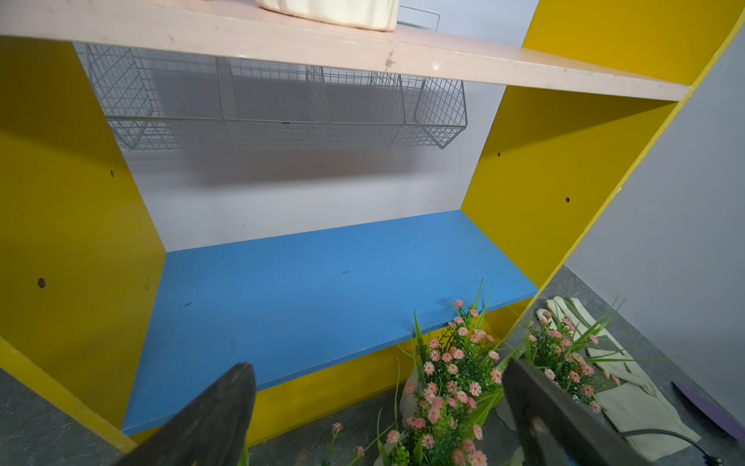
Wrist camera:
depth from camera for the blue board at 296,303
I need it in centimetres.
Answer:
31.8 centimetres.
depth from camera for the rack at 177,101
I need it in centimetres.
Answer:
40.7 centimetres.
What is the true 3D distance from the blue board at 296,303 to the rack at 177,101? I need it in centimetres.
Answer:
35.6 centimetres.
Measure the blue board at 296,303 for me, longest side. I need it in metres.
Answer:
0.484 metres.
